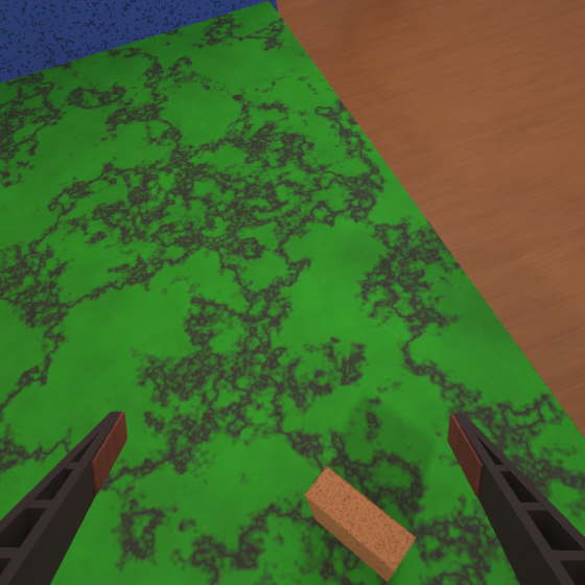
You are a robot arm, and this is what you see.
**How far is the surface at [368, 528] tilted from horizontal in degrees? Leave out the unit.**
0

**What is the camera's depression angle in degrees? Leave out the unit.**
56

